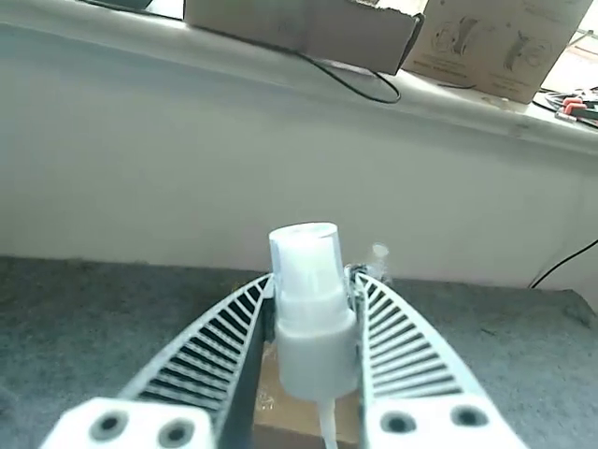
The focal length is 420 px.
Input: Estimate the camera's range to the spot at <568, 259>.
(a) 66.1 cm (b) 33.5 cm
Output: a
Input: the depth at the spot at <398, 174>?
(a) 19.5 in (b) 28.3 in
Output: a
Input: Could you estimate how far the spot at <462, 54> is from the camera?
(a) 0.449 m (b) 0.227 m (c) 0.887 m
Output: a
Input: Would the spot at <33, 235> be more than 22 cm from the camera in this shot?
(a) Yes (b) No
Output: a
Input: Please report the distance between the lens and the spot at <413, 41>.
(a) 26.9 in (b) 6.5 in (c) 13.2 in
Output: c
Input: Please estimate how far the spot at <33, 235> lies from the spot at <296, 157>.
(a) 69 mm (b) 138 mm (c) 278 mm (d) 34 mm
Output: c
